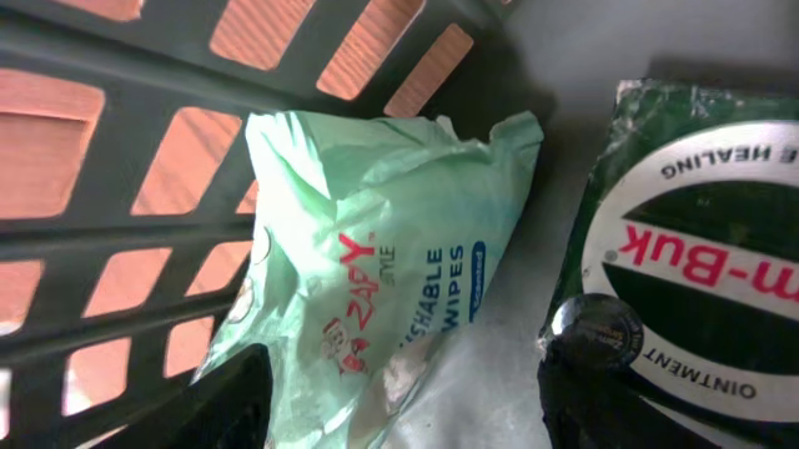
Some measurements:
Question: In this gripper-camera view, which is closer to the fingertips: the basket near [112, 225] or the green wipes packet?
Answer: The green wipes packet.

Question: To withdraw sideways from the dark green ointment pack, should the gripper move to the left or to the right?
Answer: Left.

